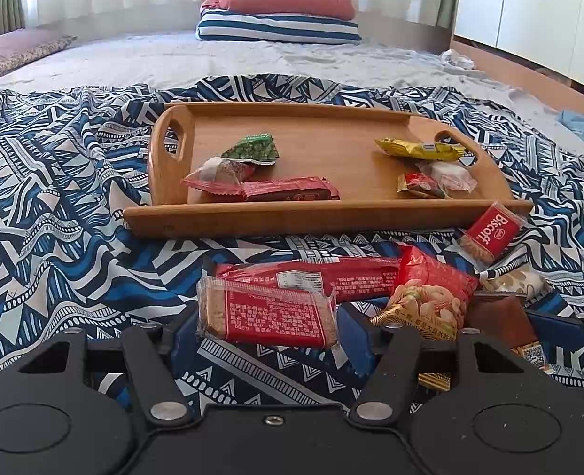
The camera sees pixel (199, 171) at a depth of 25.6 cm.
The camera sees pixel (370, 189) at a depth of 30.8 cm.
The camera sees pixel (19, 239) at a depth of 20.2 cm.
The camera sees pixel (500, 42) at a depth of 106.6 cm.
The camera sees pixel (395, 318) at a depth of 16.3 cm.
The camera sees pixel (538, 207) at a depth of 32.8 cm.
